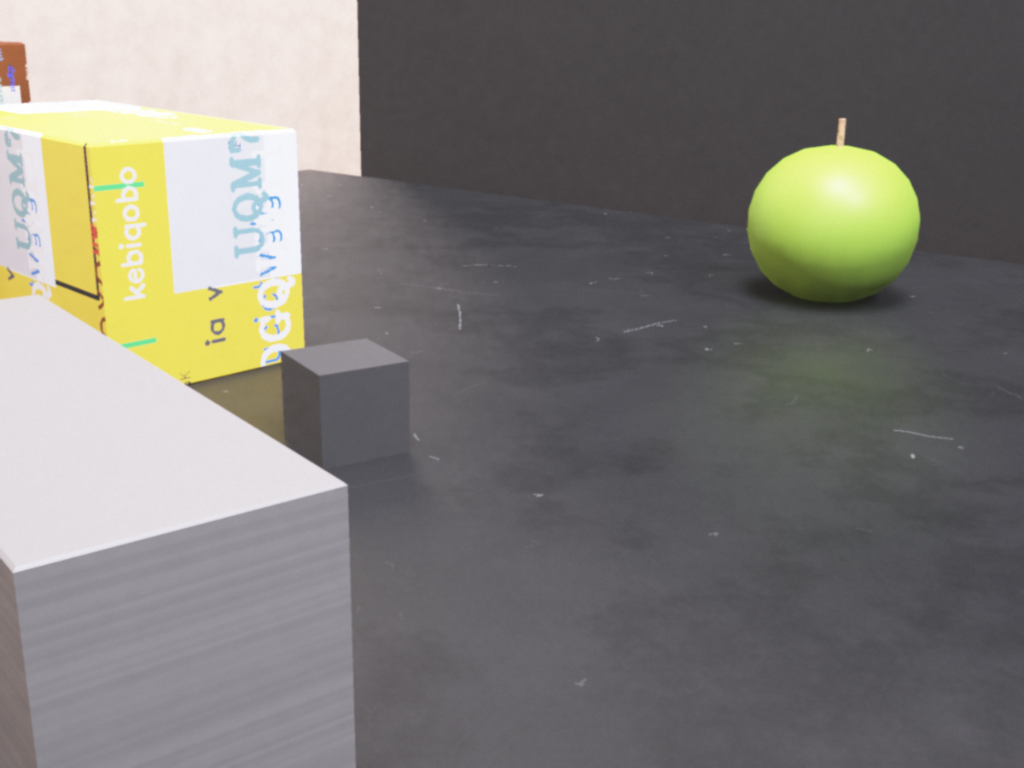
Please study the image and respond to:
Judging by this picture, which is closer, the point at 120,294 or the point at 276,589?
the point at 276,589

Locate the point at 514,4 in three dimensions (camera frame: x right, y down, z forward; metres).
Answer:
(0.002, -0.232, 0.726)

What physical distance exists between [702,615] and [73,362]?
0.12m

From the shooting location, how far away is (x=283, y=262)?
14.03 inches

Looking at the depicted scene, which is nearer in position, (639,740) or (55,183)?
(639,740)

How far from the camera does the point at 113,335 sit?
323 millimetres

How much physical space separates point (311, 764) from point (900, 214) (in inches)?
13.43

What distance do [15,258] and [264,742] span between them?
260 millimetres

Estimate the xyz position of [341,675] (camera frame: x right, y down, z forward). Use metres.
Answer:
(-0.020, 0.035, 0.142)

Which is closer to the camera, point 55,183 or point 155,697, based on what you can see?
point 155,697

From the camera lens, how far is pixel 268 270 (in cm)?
35.3

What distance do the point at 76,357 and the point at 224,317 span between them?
0.550 ft

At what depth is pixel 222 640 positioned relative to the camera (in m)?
0.13

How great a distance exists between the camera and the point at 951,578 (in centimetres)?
23.5

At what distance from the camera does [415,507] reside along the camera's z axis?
0.865 feet

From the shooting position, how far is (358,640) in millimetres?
209

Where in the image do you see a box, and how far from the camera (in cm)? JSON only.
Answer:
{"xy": [156, 230], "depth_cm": 32.4}

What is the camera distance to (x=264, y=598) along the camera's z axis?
0.13 m
